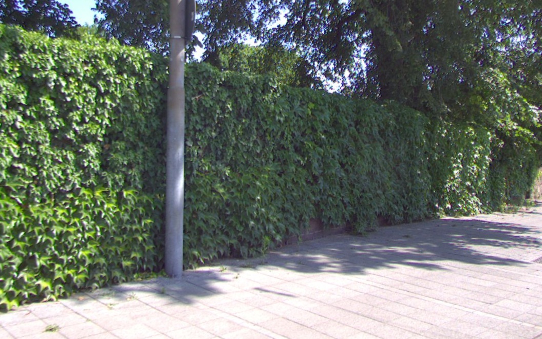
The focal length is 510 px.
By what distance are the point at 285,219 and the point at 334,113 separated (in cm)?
189

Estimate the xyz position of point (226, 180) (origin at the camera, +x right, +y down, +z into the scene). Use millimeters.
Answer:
(-564, 136, 6443)

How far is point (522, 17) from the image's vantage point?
917 cm

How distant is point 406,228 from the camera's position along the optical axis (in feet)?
29.4

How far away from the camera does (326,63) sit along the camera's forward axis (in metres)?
20.2

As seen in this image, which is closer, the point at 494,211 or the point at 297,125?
the point at 297,125

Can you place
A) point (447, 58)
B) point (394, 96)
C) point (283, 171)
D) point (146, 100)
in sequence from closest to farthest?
point (146, 100)
point (283, 171)
point (394, 96)
point (447, 58)

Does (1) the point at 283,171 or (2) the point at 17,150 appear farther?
(1) the point at 283,171

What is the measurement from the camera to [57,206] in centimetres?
473

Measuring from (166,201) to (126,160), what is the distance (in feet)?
2.53

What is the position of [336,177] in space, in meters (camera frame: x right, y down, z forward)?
(1.03, 0.12, 8.38)

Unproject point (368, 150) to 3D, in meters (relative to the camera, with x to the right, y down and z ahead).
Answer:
(1.69, -0.32, 9.14)

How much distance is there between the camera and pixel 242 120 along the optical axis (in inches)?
261

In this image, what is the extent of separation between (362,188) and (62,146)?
5510 millimetres

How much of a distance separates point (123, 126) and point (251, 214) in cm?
228

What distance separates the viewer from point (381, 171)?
31.0 ft

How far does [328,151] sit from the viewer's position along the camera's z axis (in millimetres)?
8266

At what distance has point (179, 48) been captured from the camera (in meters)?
15.1

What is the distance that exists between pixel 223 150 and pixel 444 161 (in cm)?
659

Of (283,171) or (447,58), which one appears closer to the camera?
(283,171)

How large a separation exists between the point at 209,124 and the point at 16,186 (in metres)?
2.43

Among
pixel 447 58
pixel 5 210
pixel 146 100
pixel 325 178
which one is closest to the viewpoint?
pixel 5 210

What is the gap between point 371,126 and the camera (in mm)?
9134
